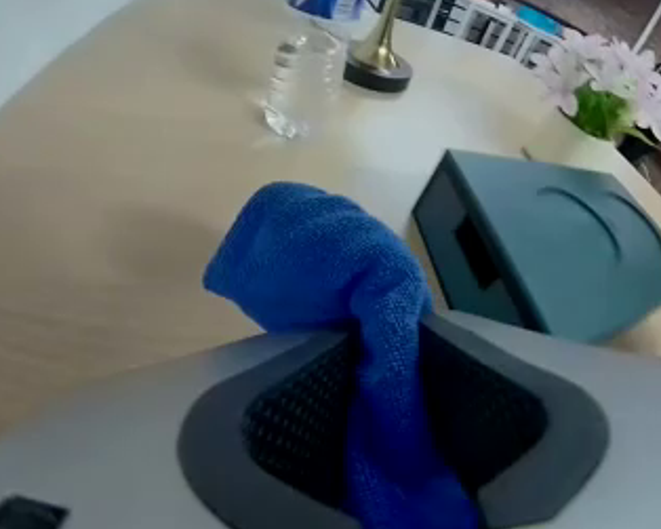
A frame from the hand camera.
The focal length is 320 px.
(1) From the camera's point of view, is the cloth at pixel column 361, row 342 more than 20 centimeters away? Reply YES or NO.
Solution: NO
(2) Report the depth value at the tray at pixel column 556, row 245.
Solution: 17.7 centimeters
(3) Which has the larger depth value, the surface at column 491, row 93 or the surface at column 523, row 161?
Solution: The surface at column 491, row 93
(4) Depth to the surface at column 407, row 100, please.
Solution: 38.1 centimeters
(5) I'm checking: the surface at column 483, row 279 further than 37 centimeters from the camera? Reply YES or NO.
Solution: NO
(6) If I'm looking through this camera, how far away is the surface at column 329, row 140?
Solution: 29.3 centimeters
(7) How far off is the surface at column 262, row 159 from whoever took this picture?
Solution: 25.7 centimeters
